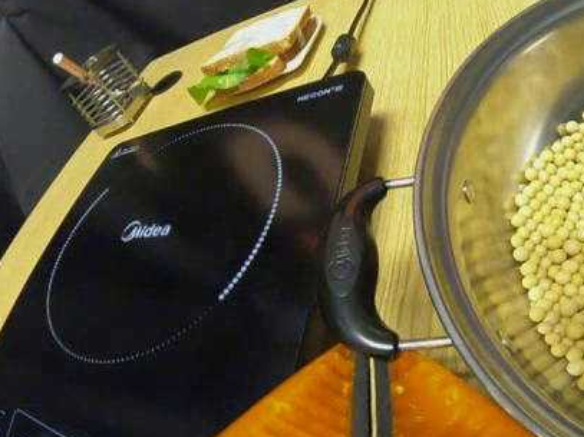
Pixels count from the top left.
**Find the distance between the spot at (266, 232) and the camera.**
The depth is 216 millimetres.

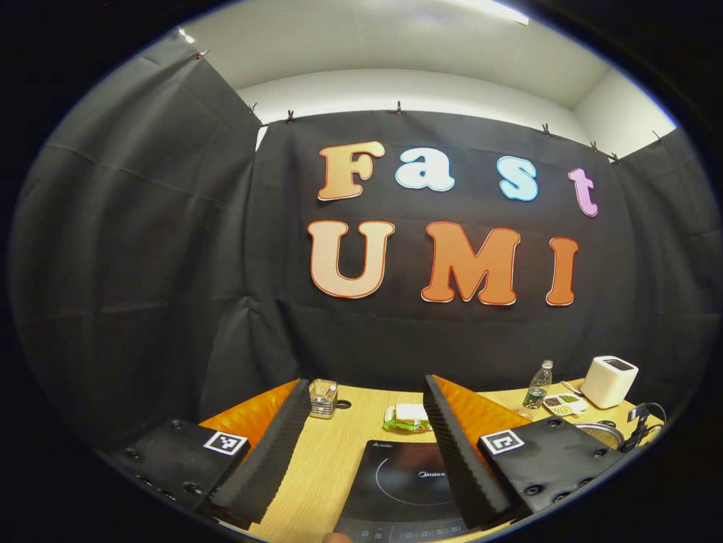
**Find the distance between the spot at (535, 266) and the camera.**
The depth is 757 millimetres.

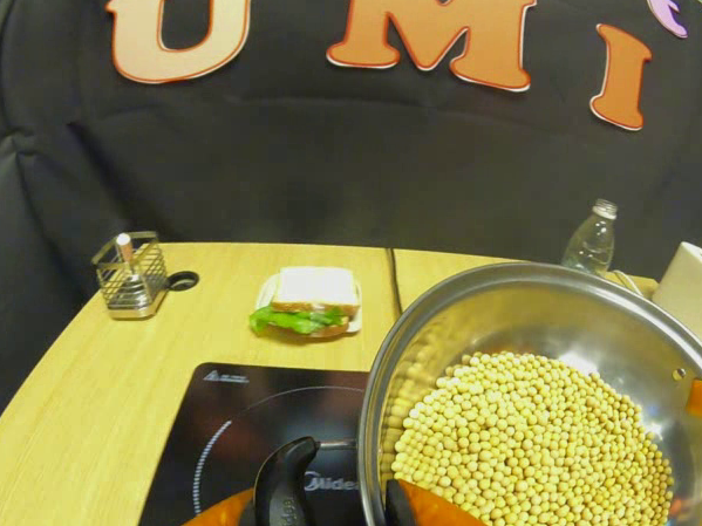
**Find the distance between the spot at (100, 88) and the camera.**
The depth is 557 millimetres.

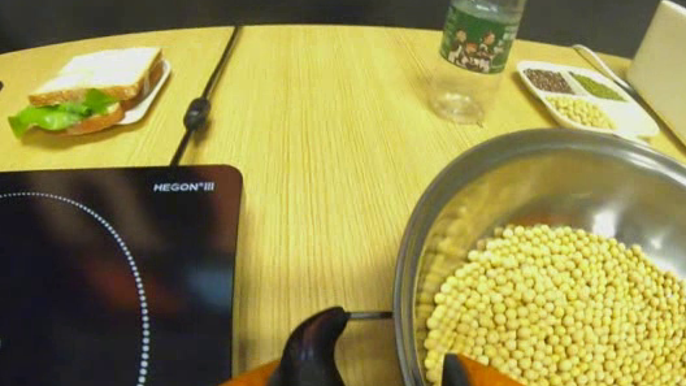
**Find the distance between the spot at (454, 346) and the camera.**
The depth is 181 millimetres.

